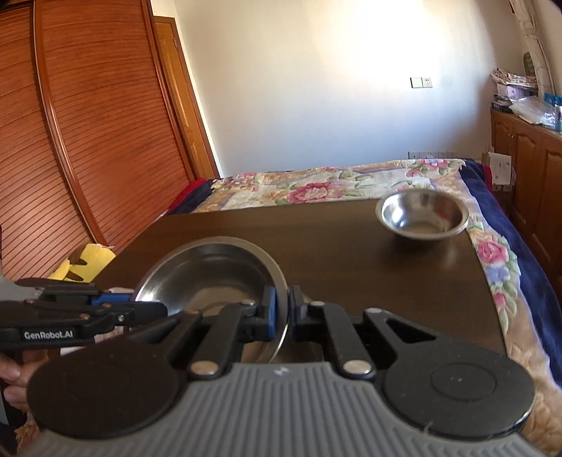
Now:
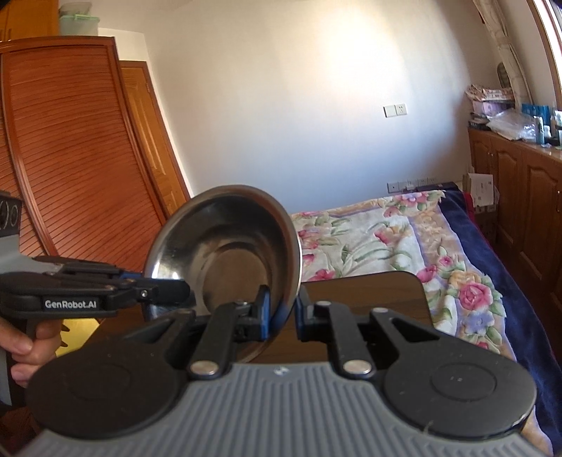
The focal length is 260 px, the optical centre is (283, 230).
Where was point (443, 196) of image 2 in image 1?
[463, 164]
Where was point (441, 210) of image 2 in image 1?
[461, 177]
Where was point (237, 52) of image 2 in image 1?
[269, 13]
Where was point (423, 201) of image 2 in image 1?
[445, 167]
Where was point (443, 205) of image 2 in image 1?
[463, 172]
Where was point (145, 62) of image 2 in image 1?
[173, 18]
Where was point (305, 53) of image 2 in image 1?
[337, 19]
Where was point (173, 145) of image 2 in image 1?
[197, 99]
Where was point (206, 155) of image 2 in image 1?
[230, 110]
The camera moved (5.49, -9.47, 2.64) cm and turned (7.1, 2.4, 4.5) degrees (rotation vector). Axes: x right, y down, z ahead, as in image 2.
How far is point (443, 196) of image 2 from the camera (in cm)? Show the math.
Same point in image 1: (463, 164)
Lens distortion: too large to triangulate
Estimated depth ~ 105.8 cm
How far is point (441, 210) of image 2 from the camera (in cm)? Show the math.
Same point in image 1: (461, 177)
Lens distortion: too large to triangulate
Estimated depth ~ 99.4 cm
